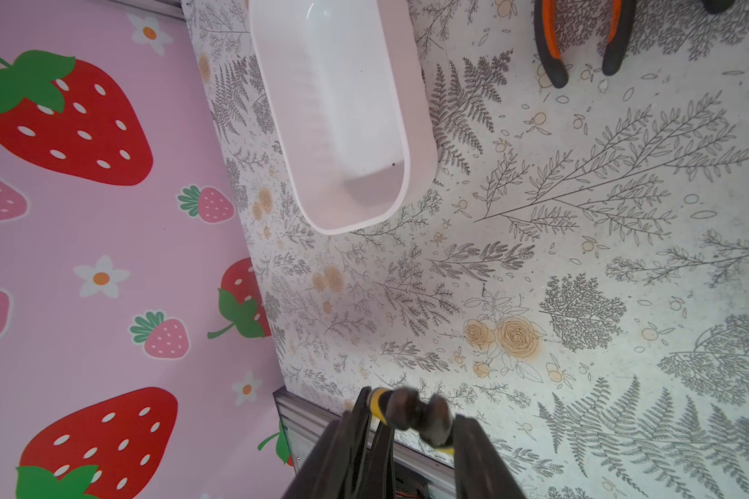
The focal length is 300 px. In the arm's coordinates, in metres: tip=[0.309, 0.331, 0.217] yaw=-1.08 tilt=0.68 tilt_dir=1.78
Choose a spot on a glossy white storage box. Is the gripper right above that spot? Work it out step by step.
Glossy white storage box: at (334, 49)
Going straight down, the gripper lands at: (555, 271)
Gap right in the picture: about -0.248 m
Gap up in the picture: about 0.194 m
Picture right, in the arm's axes = (cos(yaw), sin(yaw)) = (cos(-1.08), sin(-1.08)) = (0.471, -0.882)
Picture up, in the arm's axes = (-sin(yaw), cos(yaw)) = (0.882, 0.471)
Move = gap right * picture right + gap up * picture up = -0.248 * (0.471, -0.882) + 0.194 * (0.882, 0.471) = (0.054, 0.310) m
New position = tip + move = (0.309, 0.331) + (0.054, 0.310) = (0.363, 0.641) m
Distance to move = sqrt(0.054^2 + 0.310^2) = 0.315 m
Lined up (within 0.02 m)? 0.315 >= 0.02, so no
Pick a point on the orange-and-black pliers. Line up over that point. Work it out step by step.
Orange-and-black pliers: at (618, 25)
Going straight down, the gripper lands at: (555, 271)
Gap right in the picture: about 0.019 m
Gap up in the picture: about 0.152 m
Picture right, in the arm's axes = (cos(yaw), sin(yaw)) = (cos(-1.08), sin(-1.08)) = (0.471, -0.882)
Picture up, in the arm's axes = (-sin(yaw), cos(yaw)) = (0.882, 0.471)
Move = gap right * picture right + gap up * picture up = 0.019 * (0.471, -0.882) + 0.152 * (0.882, 0.471) = (0.143, 0.055) m
New position = tip + move = (0.309, 0.331) + (0.143, 0.055) = (0.452, 0.386) m
Distance to move = sqrt(0.143^2 + 0.055^2) = 0.153 m
Lined up to begin with (within 0.02 m)? 0.153 >= 0.02, so no
